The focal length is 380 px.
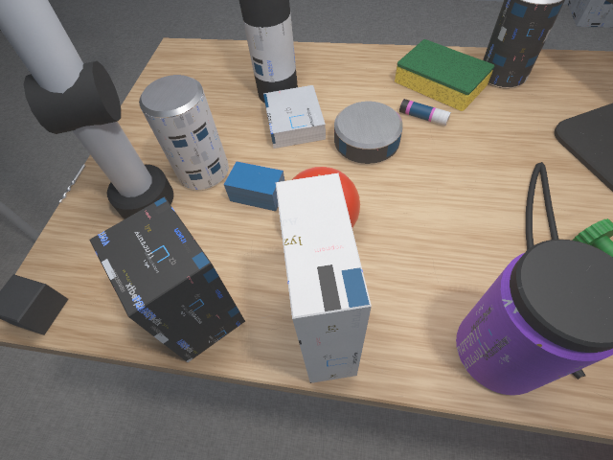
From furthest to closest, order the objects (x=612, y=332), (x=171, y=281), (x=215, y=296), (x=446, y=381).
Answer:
(x=446, y=381), (x=215, y=296), (x=171, y=281), (x=612, y=332)

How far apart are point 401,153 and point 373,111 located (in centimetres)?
6.5

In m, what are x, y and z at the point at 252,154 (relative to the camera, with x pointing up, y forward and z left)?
(0.099, 0.503, 0.072)

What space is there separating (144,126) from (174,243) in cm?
33.6

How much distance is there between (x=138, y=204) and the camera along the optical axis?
1.398ft

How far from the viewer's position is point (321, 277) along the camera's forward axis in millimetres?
214

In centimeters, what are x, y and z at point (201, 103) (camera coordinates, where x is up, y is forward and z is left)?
(12.9, 39.1, 10.8)

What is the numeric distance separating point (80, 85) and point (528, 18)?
49.4cm

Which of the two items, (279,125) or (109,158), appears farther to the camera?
(279,125)

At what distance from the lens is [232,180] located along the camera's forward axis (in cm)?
43.9

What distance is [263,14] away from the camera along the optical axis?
445mm

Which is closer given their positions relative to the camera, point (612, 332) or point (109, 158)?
point (612, 332)

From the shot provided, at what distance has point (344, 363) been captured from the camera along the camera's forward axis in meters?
0.30

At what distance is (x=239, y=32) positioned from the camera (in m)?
2.30

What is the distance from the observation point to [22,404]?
120.5 cm

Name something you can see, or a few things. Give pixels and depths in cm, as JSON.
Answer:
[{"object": "box", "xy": [294, 116], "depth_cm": 49.7}, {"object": "can", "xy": [185, 130], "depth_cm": 39.3}]

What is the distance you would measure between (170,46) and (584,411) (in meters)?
0.74

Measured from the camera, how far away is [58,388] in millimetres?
1225
